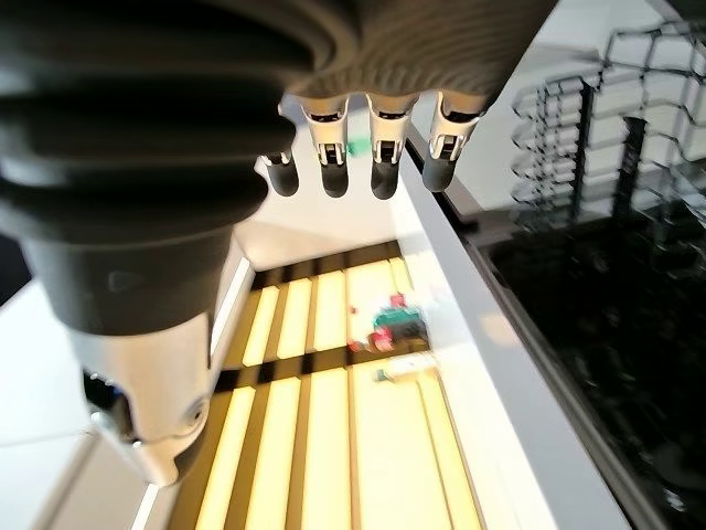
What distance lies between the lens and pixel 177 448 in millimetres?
77

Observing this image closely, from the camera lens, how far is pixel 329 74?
0.078m

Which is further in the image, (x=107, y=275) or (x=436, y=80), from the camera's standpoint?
(x=436, y=80)

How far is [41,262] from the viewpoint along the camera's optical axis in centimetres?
4.9

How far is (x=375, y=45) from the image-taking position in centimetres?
6.9

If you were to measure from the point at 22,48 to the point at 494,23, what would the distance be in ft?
0.248

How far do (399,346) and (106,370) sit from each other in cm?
91.0

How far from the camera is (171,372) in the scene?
6.6 cm

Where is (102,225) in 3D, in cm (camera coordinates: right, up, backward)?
(-3.0, 0.7, -4.5)

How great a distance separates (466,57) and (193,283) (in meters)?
0.072

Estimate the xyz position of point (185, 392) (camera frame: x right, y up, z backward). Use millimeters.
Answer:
(-30, -22, -71)

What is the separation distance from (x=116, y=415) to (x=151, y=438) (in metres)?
0.012

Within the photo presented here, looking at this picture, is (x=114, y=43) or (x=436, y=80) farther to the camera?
(x=436, y=80)

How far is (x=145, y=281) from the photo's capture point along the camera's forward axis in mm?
53

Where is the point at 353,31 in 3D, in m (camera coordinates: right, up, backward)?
(0.003, 0.045, -0.063)

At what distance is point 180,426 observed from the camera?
0.074m

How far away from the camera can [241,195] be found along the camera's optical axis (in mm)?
62

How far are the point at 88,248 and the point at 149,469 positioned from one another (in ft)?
0.195

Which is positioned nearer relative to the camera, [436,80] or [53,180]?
[53,180]

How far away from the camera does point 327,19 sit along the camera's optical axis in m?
0.061

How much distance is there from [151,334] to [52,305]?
0.049ft
